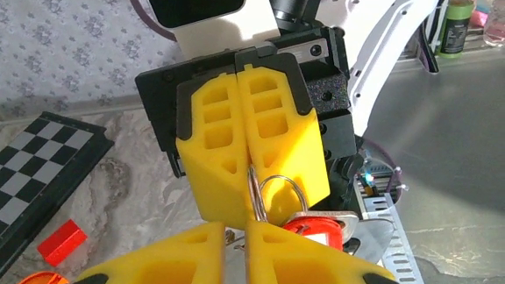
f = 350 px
The nearer to the camera, of the keys and the chessboard, is the keys.
From the image, the width of the red block is estimated at 4 cm.
Relative to the camera, the red block sits at a depth of 50 cm.
